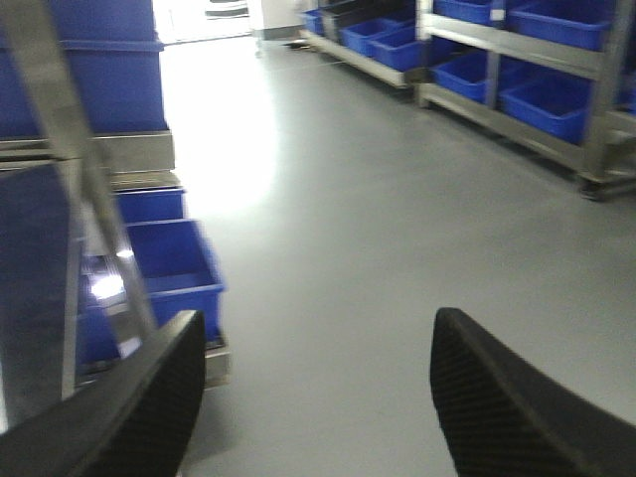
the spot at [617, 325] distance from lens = 58 inches
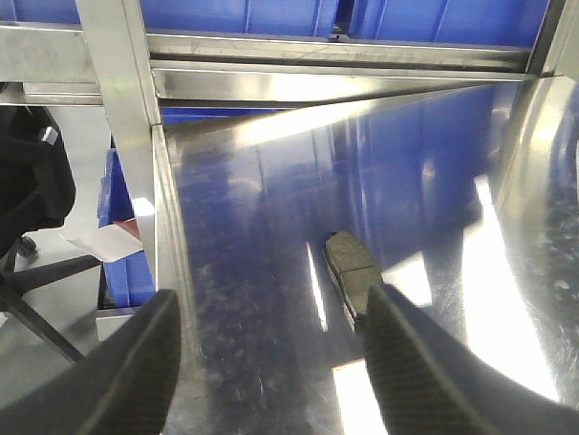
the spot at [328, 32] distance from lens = 27 inches
